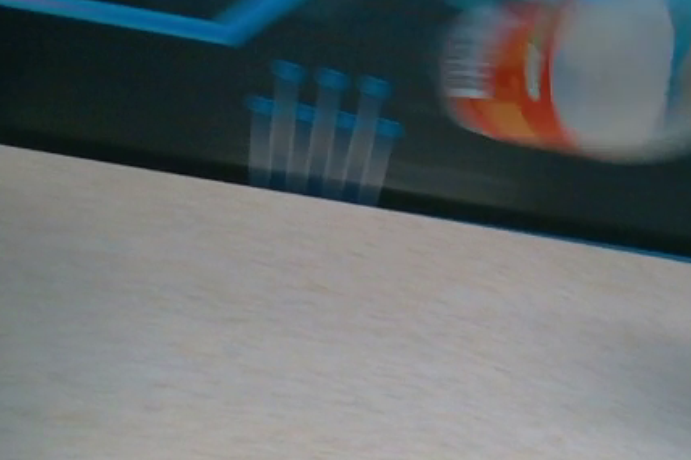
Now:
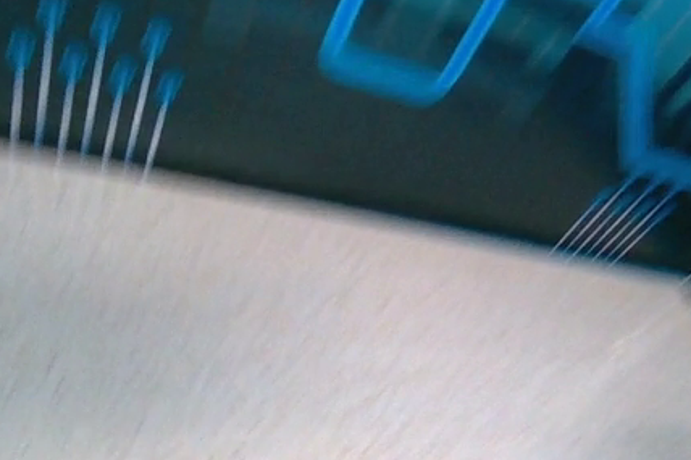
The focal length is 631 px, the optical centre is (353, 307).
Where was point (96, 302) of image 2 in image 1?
[318, 328]
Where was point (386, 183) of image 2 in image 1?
[607, 214]
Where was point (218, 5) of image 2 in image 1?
[437, 60]
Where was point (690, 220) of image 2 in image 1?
out of view
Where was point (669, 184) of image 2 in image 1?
out of view
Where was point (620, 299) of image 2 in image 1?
out of view
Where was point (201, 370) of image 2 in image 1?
[401, 396]
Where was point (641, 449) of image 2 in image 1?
out of view
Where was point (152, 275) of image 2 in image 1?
[368, 304]
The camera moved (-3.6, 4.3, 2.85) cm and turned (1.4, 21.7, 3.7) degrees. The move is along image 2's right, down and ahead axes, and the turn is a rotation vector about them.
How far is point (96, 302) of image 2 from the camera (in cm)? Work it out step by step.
Match in image 1: (318, 328)
Lens distortion: small
Corrected for the turn = (318, 328) rotated by (-1.4, -21.7, -3.7) degrees = (63, 357)
Parallax in y = 357 - 302 = 55 px
Pixels from centre = 357 - 307 = 50 px
Depth = (focal length × move down - pixels from centre × move ahead) / parallax = (631 × 4.3 - 50 × 2.85) / 55 = (2713.3 - 142.5) / 55 = 2570.8 / 55 = 46.7 cm
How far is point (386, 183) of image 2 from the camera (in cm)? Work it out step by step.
Match in image 1: (607, 214)
Lens distortion: small
Corrected for the turn = (607, 214) rotated by (-1.4, -21.7, -3.7) degrees = (350, 228)
Parallax in y = 228 - 183 = 45 px
Pixels from centre = 228 - 307 = -79 px
Depth = (focal length × move down - pixels from centre × move ahead) / parallax = (631 × 4.3 - (-79) × 2.85) / 45 = (2713.3 - (-225.15)) / 45 = 2938.45 / 45 = 65.3 cm
